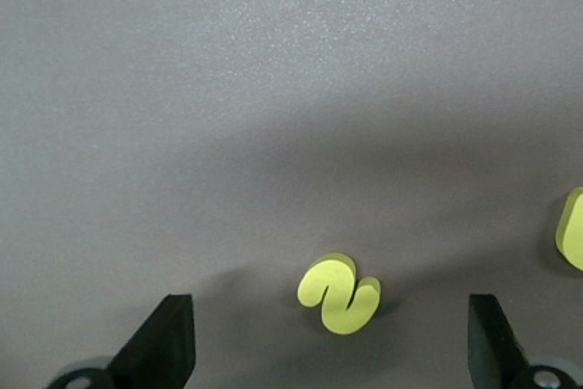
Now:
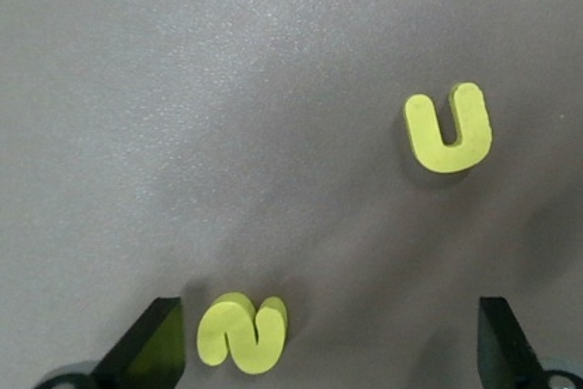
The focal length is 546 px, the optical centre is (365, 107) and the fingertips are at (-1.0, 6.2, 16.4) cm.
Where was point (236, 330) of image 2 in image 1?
[337, 288]
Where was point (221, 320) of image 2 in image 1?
[328, 274]
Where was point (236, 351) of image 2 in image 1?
[327, 308]
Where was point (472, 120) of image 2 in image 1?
out of view
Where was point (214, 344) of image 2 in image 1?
[314, 291]
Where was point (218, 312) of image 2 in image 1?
[328, 266]
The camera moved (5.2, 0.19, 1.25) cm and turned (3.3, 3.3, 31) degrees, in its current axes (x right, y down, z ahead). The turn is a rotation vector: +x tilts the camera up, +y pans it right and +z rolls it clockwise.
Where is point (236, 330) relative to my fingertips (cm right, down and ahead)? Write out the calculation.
Match in image 1: (337, 288)
Lens distortion: small
Corrected for the turn = (337, 288) rotated by (-3.3, -3.3, -31) degrees = (414, 319)
Disparity in x = 414 - 236 = 178 px
Pixels from centre = 414 - 365 = 49 px
Depth = (focal length · move right - pixels from centre · move ahead) / disparity = (546 · 5.2 - 49 · 1.25) / 178 = (2839.2 - 61.25) / 178 = 2777.95 / 178 = 15.6 cm
Right of the camera = (x - centre x) · depth / focal length = (236 - 365) · 15.6 / 546 = -3.7 cm
Down from the camera = (y - centre y) · depth / focal length = (330 - 107) · 15.6 / 546 = 6.4 cm
Offset = (right, down, depth) - fingertips = (-3.7, 6.4, 15.6) - (-1.0, 6.2, 16.4) = (-2.7, 0.2, -0.8) cm
Between the fingers? maybe
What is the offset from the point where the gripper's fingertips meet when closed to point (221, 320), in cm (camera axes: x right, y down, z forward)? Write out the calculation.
Match in image 1: (328, 274)
Lens distortion: small
Corrected for the turn = (328, 274) rotated by (-3.3, -3.3, -31) degrees = (399, 311)
Disparity in x = 399 - 221 = 178 px
Pixels from centre = 399 - 365 = 34 px
Depth = (focal length · move right - pixels from centre · move ahead) / disparity = (546 · 5.2 - 34 · 1.25) / 178 = (2839.2 - 42.5) / 178 = 2796.7 / 178 = 15.7 cm
Right of the camera = (x - centre x) · depth / focal length = (221 - 365) · 15.7 / 546 = -4.1 cm
Down from the camera = (y - centre y) · depth / focal length = (320 - 107) · 15.7 / 546 = 6.1 cm
Offset = (right, down, depth) - fingertips = (-4.1, 6.1, 15.7) - (-1.0, 6.2, 16.4) = (-3.1, -0.1, -0.7) cm
Between the fingers? maybe
